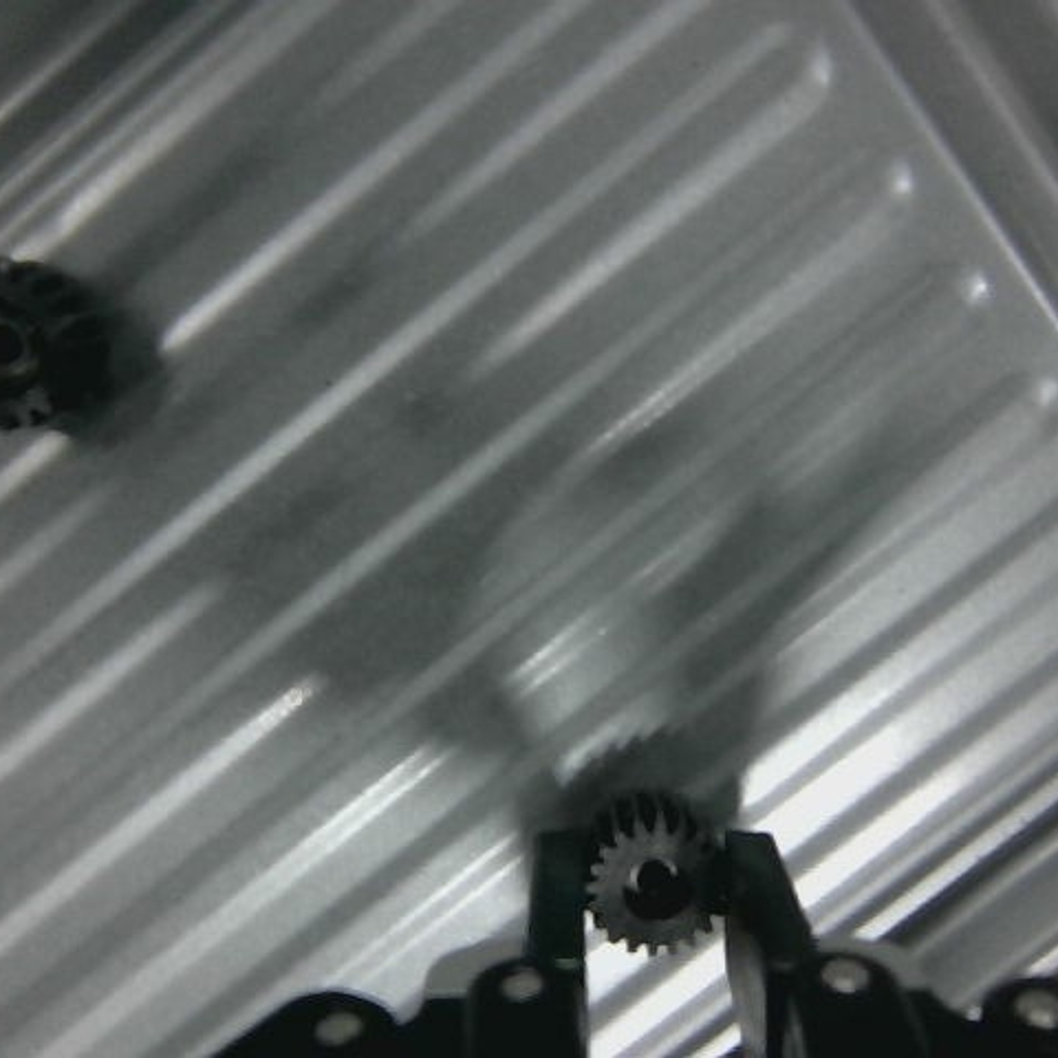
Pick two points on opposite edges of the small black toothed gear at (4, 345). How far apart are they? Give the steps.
True size ≈ 2.2 cm
Opposite edges: (4, 258), (4, 428)
Size in pixels = 428 - 258 = 170 px
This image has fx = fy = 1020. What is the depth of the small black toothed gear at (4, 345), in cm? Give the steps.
Distance = focal length · true size / size in pixels = 1020 · 2.2 / 170 = 13.2 cm
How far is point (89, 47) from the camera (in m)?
0.13
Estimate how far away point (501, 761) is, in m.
0.16
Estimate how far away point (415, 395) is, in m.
0.15
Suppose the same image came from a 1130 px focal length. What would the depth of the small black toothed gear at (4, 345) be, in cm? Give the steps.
Distance = focal length · true size / size in pixels = 1130 · 2.2 / 170 = 14.6 cm
